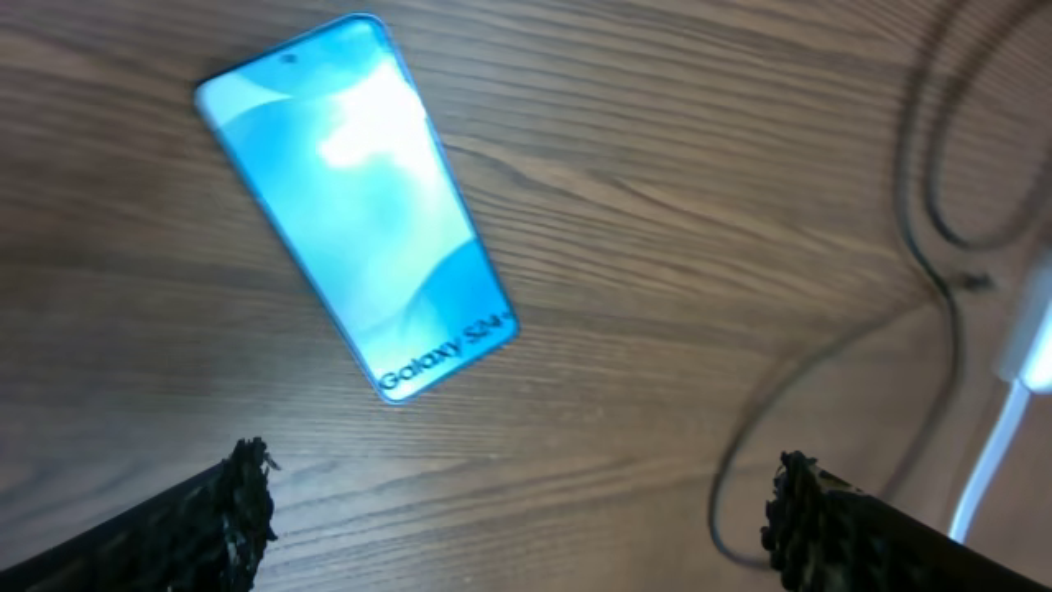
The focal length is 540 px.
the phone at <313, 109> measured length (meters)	0.155
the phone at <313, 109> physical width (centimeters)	7.5
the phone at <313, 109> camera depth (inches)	8.2
